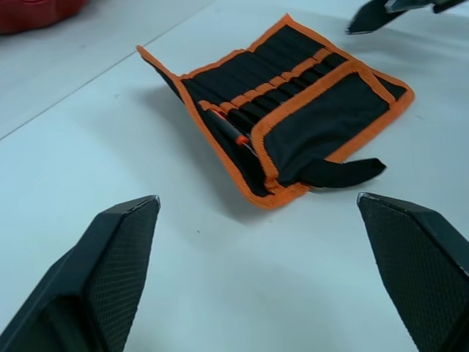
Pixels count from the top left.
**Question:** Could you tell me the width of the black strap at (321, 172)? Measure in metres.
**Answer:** About 0.016 metres.

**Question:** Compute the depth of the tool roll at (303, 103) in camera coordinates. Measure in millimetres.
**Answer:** The camera is 229 millimetres from the tool roll at (303, 103).

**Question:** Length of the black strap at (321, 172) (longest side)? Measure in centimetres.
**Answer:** 5.6 centimetres.

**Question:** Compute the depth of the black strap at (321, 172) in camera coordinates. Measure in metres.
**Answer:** The depth is 0.197 metres.

